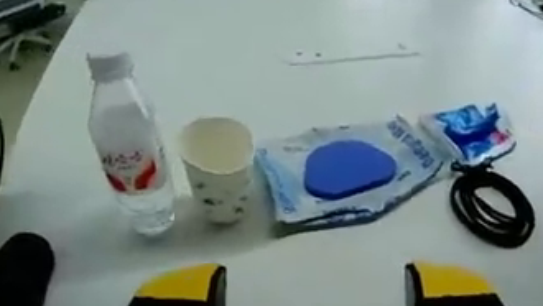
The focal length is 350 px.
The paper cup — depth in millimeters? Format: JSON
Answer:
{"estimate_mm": 310}
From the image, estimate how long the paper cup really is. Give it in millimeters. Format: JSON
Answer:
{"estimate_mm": 96}
